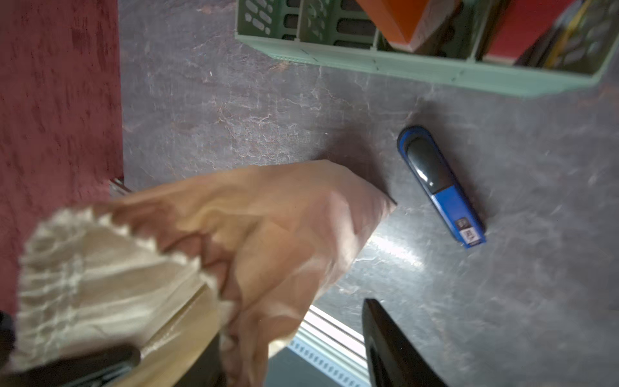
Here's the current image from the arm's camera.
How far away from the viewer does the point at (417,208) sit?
30.4 cm.
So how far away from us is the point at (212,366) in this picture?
6.2 cm.
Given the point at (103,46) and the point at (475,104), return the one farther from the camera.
The point at (103,46).
